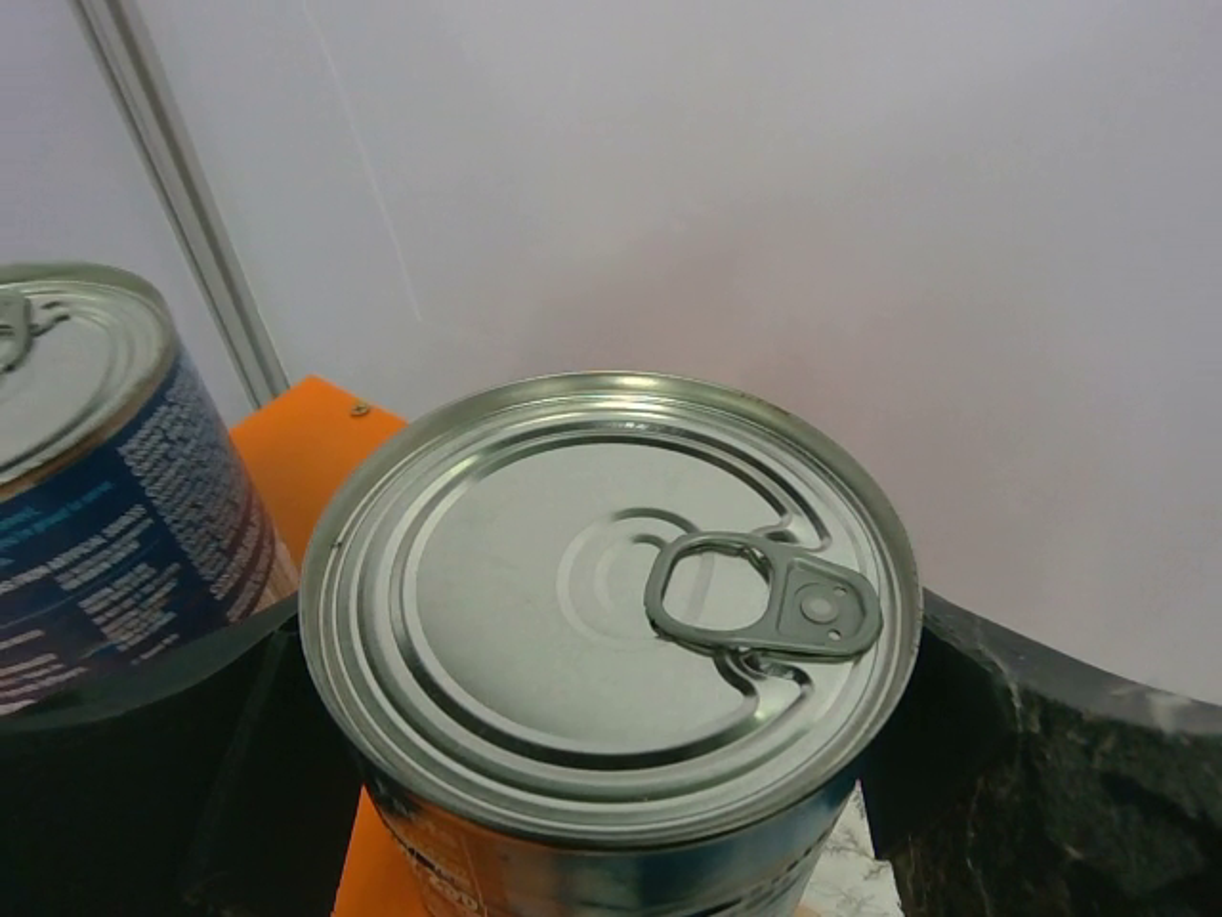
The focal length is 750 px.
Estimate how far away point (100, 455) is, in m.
0.134
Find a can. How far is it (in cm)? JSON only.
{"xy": [613, 602], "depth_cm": 9.6}
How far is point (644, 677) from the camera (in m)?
0.088
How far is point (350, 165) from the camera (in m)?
0.481
